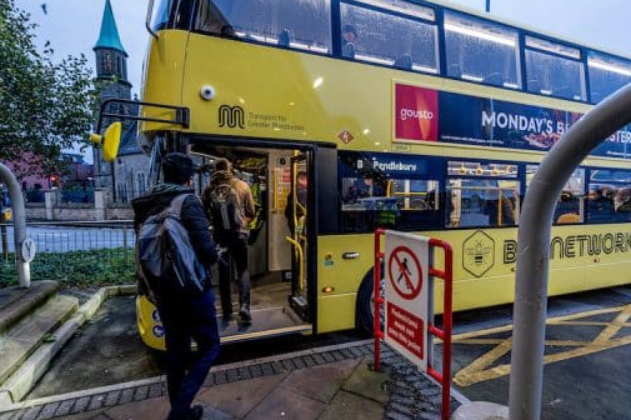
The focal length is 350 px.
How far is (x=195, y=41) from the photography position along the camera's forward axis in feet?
11.8

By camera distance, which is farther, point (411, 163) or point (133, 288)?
point (133, 288)

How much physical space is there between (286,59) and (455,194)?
116 inches

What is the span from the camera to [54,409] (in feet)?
9.71

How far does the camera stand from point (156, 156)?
13.0 feet

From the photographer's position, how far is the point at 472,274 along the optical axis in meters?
5.13

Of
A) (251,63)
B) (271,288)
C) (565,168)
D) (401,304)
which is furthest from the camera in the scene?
(271,288)

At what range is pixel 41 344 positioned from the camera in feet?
13.3

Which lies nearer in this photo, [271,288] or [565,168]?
[565,168]

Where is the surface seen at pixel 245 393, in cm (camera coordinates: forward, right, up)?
(323, -66, -171)

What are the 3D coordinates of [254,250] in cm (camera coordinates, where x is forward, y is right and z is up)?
(640, -114, -75)

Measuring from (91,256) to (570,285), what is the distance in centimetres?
1031

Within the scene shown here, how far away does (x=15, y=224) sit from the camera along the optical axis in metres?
5.18

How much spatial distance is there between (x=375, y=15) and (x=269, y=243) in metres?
4.13

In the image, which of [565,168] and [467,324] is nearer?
[565,168]

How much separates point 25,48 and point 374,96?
798 cm

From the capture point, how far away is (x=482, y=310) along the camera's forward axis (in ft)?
19.6

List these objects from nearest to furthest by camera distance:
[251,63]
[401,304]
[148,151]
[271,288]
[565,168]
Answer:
[565,168] < [401,304] < [251,63] < [148,151] < [271,288]

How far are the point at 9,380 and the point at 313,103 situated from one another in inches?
166

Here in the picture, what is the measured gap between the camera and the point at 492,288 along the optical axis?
5.30 m

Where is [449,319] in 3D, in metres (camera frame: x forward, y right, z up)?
(2.65, 1.01, -0.83)

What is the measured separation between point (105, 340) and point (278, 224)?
329 centimetres

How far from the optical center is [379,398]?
10.4 feet
